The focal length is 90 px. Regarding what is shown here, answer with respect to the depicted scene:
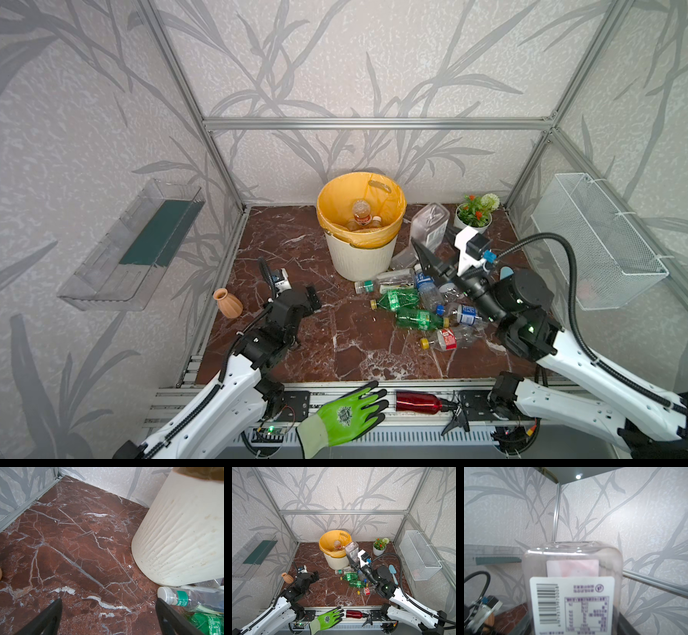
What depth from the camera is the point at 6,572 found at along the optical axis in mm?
202

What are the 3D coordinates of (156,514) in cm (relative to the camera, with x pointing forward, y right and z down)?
(21.0, 9.8, -7.6)

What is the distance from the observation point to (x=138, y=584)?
0.913 ft

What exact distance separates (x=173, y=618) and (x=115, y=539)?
285 mm

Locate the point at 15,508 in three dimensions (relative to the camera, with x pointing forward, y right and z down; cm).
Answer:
(34.1, -36.5, -15.1)

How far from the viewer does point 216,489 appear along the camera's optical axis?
0.120m

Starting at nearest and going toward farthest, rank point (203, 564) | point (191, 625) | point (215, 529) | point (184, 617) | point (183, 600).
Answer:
point (191, 625) < point (215, 529) < point (203, 564) < point (183, 600) < point (184, 617)

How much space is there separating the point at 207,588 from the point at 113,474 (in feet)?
1.776

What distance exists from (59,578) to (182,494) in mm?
292

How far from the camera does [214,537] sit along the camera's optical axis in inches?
5.53

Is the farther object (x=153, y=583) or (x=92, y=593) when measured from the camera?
(x=153, y=583)

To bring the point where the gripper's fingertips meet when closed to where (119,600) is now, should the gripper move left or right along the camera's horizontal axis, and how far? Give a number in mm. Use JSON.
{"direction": "right", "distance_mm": 24}

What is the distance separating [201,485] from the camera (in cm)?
13.1

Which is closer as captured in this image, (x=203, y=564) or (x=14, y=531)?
(x=203, y=564)

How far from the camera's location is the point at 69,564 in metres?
0.250

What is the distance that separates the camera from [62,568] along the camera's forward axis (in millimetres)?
240

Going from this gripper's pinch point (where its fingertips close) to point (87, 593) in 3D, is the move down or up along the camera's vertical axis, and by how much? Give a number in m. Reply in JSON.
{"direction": "down", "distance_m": 0.047}

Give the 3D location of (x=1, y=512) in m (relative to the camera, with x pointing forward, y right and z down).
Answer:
(0.300, -0.370, -0.119)

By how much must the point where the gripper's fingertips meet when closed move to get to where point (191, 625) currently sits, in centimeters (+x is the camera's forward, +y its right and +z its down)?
(-3.1, 5.6, -0.5)

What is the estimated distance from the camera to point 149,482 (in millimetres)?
458

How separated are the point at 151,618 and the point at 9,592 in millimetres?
328

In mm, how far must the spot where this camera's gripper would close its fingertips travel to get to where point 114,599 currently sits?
159

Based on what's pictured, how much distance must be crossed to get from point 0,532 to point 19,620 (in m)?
0.218

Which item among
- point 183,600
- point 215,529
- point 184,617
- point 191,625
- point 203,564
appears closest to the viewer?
point 191,625

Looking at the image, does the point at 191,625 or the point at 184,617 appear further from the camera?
the point at 184,617

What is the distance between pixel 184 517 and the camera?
0.157m

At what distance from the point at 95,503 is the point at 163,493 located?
11.47 inches
